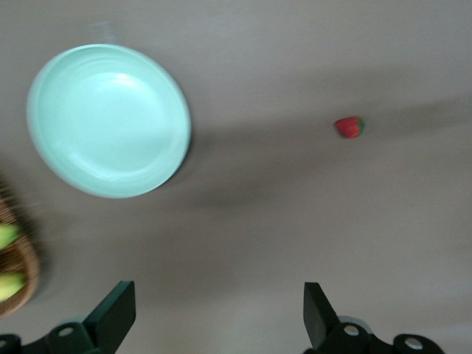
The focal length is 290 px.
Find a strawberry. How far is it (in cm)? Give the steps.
Location: (349, 127)
Endpoints: (346, 117), (353, 137)
Size in pixels = sqrt((353 - 346)^2 + (137 - 117)^2) = 21 px
True size: about 3.0 cm
Distance from the camera = focal length * true size / size in pixels = 290 * 3.0 / 21 = 41.4 cm
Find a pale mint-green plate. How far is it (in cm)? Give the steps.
Location: (108, 118)
Endpoints: (28, 120), (189, 120)
Size in pixels = 189 - 28 = 161 px
True size: about 22.2 cm
Distance from the camera = focal length * true size / size in pixels = 290 * 22.2 / 161 = 40.0 cm
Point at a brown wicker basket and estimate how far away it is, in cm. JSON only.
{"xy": [18, 257], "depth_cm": 43.8}
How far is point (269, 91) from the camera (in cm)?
39.7
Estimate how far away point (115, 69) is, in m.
0.367
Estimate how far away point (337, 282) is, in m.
0.508
